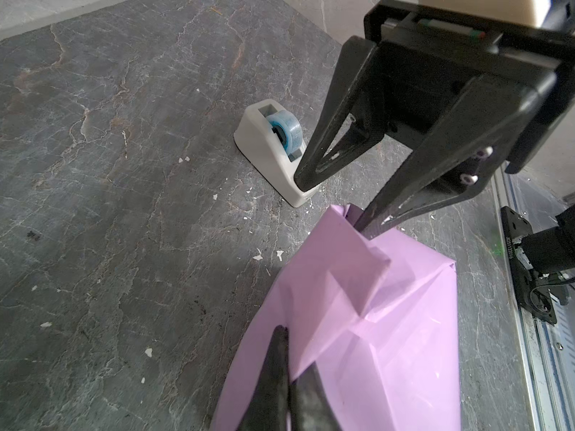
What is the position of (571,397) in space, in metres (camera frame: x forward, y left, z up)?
(0.332, -0.385, -0.230)

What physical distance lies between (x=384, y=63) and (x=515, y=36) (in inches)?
2.03

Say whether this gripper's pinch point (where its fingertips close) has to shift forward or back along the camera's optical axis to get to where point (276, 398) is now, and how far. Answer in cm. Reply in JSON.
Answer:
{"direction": "back", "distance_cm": 3.1}

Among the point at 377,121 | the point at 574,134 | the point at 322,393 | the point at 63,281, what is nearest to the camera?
the point at 322,393

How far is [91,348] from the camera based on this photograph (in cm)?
17.4

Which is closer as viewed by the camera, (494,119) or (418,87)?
(494,119)

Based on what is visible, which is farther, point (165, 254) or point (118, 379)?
point (165, 254)

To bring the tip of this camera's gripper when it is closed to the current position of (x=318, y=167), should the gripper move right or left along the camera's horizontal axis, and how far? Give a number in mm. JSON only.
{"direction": "right", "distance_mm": 19}

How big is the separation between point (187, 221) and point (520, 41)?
0.248 m

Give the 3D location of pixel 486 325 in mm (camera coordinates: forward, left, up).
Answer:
(332, -273, -140)

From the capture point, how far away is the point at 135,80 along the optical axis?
0.919 ft

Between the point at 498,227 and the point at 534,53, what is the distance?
483mm

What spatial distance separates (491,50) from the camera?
0.298 ft

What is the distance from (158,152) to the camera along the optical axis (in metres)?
0.254

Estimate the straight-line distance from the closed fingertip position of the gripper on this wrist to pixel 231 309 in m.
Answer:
0.136

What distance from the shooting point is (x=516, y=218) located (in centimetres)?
47.1

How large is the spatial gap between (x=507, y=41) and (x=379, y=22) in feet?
0.202

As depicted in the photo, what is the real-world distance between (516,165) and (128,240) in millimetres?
273

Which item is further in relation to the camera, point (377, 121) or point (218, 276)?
point (218, 276)

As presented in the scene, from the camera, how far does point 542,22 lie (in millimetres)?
91

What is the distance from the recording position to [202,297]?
214 mm

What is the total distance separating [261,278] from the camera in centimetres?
24.0

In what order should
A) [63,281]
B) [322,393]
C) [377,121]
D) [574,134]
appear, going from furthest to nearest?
[574,134] > [63,281] > [377,121] > [322,393]

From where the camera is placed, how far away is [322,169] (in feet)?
0.476

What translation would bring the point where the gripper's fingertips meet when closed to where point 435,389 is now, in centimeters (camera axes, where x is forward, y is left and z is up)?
(0.5, -6.1, -2.0)

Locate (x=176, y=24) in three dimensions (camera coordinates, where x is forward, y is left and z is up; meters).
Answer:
(0.349, 0.166, 0.268)

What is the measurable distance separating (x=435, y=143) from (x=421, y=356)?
0.273 ft
